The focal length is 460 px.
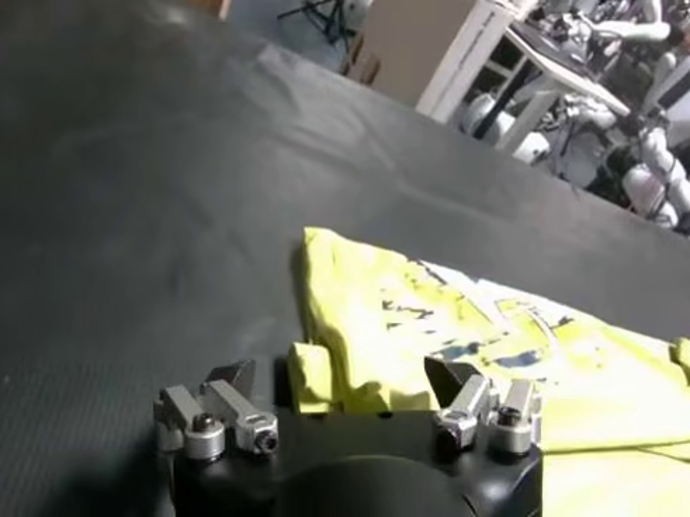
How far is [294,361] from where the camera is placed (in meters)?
0.232

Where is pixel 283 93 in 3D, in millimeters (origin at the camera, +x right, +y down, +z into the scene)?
(-62, -163, 455)

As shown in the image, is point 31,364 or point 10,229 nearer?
point 31,364

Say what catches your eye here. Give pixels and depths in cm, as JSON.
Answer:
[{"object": "shirt", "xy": [506, 351], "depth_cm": 32.2}]

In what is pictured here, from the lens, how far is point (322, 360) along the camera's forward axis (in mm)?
233

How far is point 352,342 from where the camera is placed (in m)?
0.245

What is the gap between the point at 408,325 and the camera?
0.297m

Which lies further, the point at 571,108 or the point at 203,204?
the point at 571,108

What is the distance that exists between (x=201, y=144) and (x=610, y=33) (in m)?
2.843

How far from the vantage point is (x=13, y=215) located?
22.4cm

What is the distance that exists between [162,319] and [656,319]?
500 millimetres

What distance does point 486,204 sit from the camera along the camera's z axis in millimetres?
499

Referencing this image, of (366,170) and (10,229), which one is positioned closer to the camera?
(10,229)

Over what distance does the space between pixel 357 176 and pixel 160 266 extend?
0.701ft

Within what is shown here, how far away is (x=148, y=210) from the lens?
26.9 cm

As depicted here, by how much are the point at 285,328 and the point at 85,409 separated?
0.354 ft

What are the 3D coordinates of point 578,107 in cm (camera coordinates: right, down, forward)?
(109.9, -71.2, 221.8)

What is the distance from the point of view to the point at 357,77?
1663 mm
